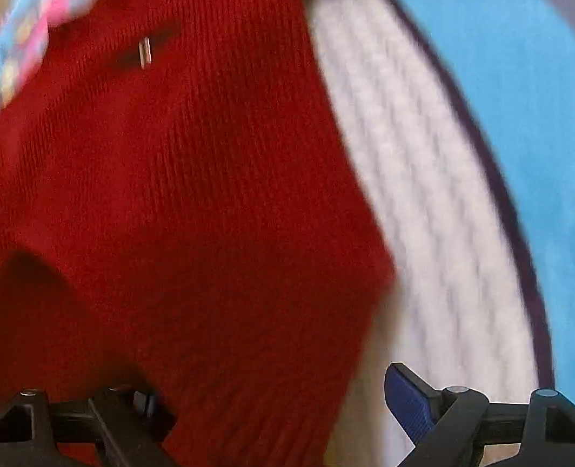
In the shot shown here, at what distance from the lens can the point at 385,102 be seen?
23.0 cm

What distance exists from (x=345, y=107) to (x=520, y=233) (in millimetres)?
126

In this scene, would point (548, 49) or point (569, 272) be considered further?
point (548, 49)

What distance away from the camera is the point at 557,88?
0.19 meters

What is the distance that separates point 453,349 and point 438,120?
12.5 centimetres

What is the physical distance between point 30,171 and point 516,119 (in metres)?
0.40

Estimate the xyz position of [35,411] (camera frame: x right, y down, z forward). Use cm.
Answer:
(-5.6, 3.8, 7.1)

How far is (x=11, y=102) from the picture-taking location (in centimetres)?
43.7

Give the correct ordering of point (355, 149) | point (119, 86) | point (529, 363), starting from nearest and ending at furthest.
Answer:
point (529, 363)
point (355, 149)
point (119, 86)

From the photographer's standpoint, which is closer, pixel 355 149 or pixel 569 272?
pixel 569 272

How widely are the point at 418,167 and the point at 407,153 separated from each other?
0.42 inches

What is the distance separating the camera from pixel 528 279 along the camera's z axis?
0.17m

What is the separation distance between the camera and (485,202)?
18.9cm

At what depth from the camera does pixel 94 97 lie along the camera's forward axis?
0.34m

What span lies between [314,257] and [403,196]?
0.191 ft

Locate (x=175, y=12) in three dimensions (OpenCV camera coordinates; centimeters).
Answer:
(-10.0, -20.3, 31.9)

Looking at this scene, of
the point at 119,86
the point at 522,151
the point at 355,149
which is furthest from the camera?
the point at 119,86

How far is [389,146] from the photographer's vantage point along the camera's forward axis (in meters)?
0.22

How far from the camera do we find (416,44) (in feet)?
0.77

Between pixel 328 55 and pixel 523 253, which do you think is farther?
pixel 328 55

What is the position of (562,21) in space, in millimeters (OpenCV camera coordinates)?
(185, -151, 201)

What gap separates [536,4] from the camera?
212 millimetres

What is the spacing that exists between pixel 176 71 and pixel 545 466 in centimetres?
31.3
